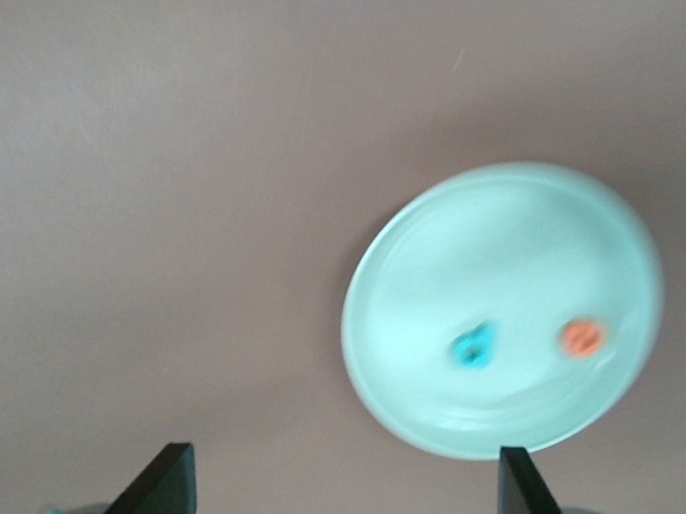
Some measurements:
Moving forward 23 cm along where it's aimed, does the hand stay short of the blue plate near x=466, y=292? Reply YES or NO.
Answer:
NO
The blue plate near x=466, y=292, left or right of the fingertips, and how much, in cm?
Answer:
6.5 cm to the right, roughly.
